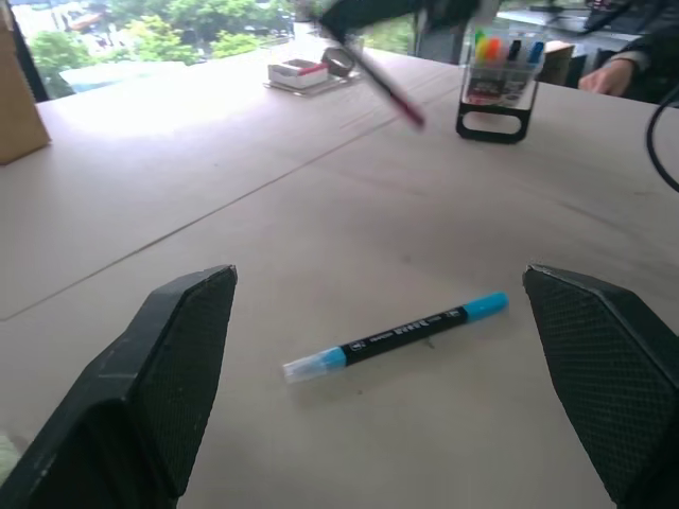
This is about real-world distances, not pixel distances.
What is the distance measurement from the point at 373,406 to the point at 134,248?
0.725 ft

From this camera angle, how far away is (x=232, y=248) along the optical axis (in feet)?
1.042

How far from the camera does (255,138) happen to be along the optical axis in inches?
18.86

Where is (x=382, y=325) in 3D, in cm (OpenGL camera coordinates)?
(2.2, -4.2, -25.5)

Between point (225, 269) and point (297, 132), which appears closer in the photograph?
point (225, 269)

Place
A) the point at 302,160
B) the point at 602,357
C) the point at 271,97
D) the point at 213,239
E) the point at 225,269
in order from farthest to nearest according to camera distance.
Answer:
the point at 271,97, the point at 302,160, the point at 213,239, the point at 225,269, the point at 602,357

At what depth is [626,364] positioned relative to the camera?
0.066m

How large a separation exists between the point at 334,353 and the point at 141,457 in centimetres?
17.1

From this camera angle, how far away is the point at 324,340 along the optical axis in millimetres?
246

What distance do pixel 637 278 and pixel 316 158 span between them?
298mm

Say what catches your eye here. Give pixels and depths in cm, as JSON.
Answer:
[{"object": "pen holder", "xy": [500, 91], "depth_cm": 45.6}]

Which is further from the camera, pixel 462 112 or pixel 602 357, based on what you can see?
pixel 462 112

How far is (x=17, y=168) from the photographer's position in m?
0.427

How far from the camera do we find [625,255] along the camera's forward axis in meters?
0.307

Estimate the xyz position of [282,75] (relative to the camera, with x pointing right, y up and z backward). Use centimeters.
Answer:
(-9.0, 25.5, -59.2)

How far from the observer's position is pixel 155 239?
0.327 metres

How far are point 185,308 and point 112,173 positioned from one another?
0.410 metres

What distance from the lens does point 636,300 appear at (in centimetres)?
7.1
